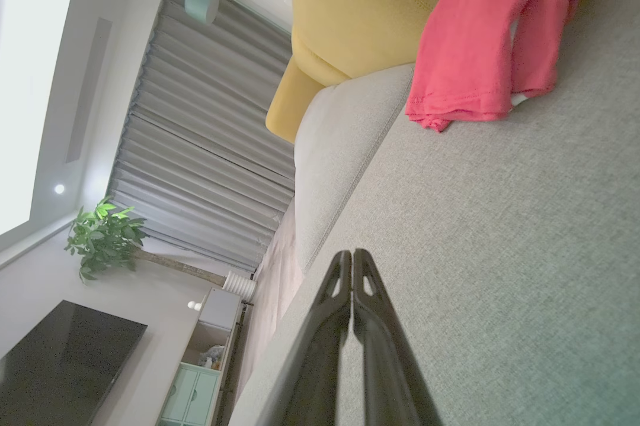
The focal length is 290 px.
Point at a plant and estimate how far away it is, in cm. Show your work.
Location: (106, 237)
Edges: (91, 280), (116, 207)
Apparent span = √((116 - 91)² + (280 - 207)²) = 77 px
Physical span ≈ 76.9 cm
Depth = focal length · physical span / apparent span = 290 · 76.9 / 77 = 289.6 cm
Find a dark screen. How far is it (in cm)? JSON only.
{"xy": [53, 361], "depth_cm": 195.7}
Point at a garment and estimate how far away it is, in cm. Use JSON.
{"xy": [479, 60], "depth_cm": 19.1}
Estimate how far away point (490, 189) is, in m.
0.186
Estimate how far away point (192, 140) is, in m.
3.364
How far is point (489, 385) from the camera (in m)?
0.146
